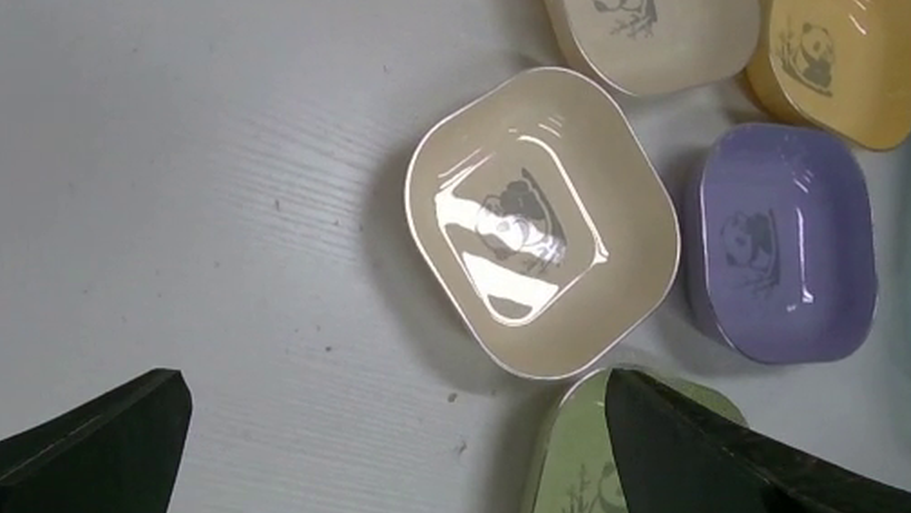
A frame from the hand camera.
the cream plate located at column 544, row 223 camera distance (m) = 0.39
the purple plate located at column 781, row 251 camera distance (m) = 0.46
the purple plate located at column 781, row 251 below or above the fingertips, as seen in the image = above
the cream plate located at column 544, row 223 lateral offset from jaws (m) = 0.07 to the right
